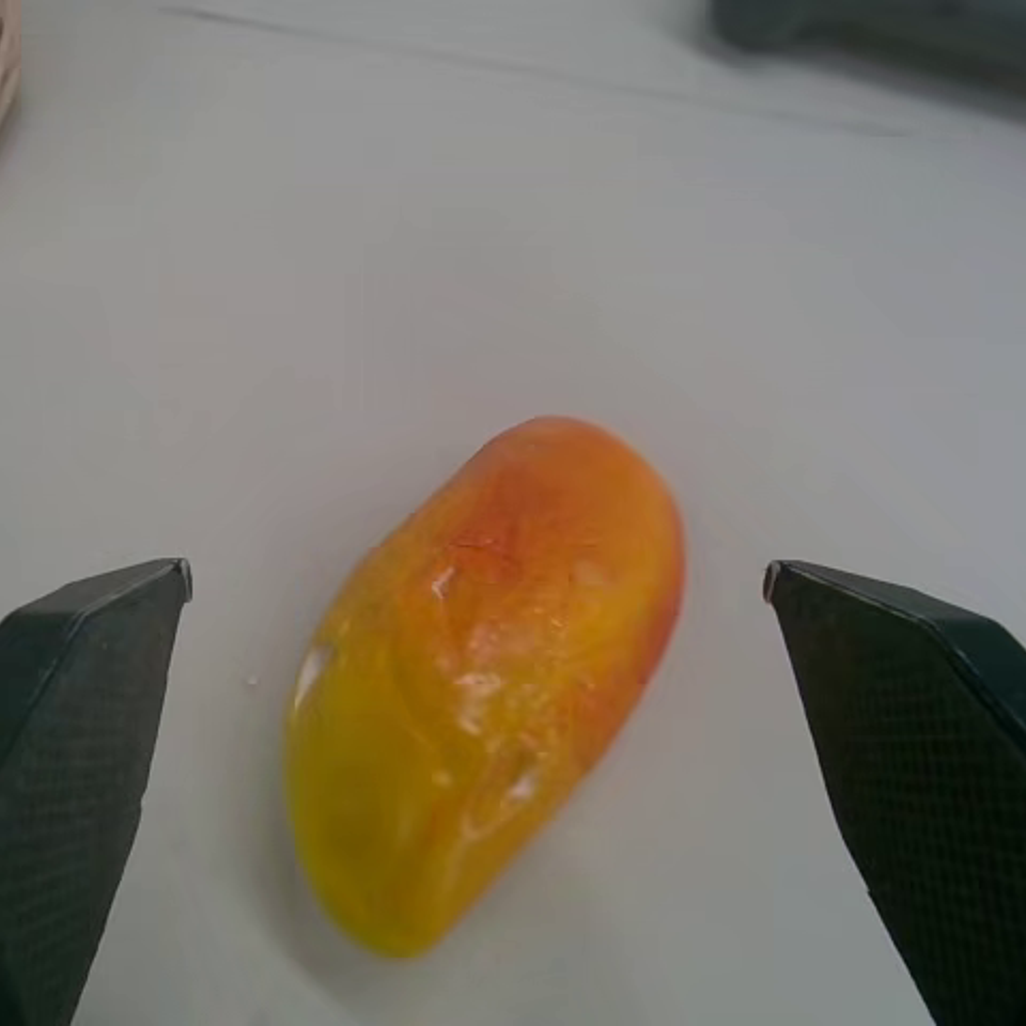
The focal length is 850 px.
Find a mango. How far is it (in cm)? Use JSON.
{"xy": [486, 653], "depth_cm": 14.1}
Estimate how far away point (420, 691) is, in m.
0.14
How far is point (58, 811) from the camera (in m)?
0.07
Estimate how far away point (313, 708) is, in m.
0.15
